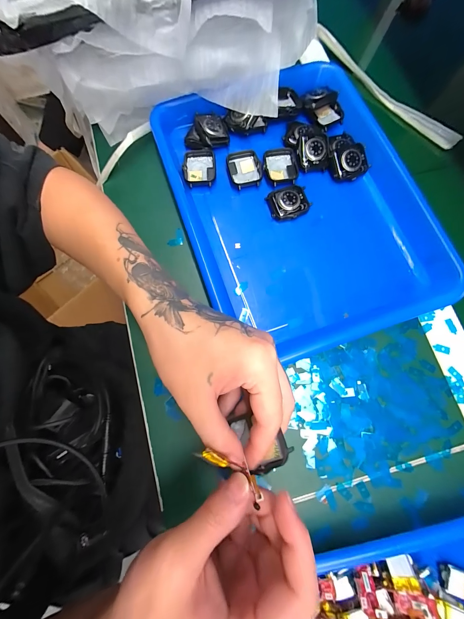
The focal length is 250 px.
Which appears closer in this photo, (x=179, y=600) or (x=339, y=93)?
(x=179, y=600)

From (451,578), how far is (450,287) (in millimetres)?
249

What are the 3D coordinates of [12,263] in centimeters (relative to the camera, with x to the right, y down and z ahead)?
(-24.4, -5.2, 27.1)

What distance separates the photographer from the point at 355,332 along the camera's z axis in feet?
0.798

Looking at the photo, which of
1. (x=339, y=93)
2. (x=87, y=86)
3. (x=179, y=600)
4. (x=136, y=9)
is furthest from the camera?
(x=339, y=93)

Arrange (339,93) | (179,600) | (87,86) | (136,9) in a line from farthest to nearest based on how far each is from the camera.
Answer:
(339,93) > (87,86) > (136,9) > (179,600)

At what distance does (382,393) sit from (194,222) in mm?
269

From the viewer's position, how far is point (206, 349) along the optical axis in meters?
0.156

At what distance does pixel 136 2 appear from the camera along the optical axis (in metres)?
0.209

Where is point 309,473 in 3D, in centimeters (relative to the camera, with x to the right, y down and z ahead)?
(7.2, 15.4, 24.2)

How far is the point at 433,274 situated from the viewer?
26.4cm

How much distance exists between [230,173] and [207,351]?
0.236 m

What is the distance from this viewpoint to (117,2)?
207 mm

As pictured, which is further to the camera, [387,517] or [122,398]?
[122,398]

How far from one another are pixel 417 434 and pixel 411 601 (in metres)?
0.121

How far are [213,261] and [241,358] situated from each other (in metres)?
0.155

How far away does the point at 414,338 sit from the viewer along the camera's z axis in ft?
0.884

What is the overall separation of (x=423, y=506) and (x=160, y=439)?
250 mm

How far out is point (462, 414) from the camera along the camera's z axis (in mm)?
256

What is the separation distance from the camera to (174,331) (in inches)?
6.40

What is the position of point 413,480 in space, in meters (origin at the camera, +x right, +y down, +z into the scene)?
(0.168, 0.158, 0.243)

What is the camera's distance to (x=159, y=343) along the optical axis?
16.4cm

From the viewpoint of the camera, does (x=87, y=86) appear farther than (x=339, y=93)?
No
